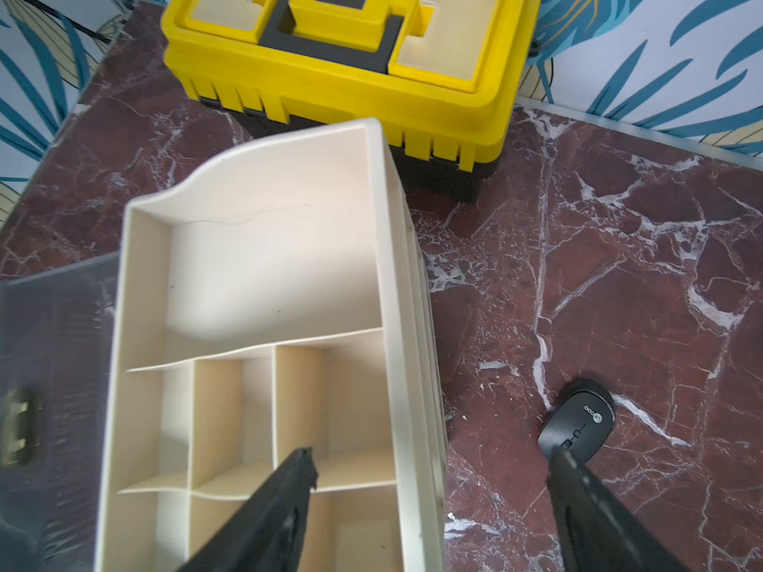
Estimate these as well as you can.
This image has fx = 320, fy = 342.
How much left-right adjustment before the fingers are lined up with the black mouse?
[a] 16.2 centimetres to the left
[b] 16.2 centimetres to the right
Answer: b
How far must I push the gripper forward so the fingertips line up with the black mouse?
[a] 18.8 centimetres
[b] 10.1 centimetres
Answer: a
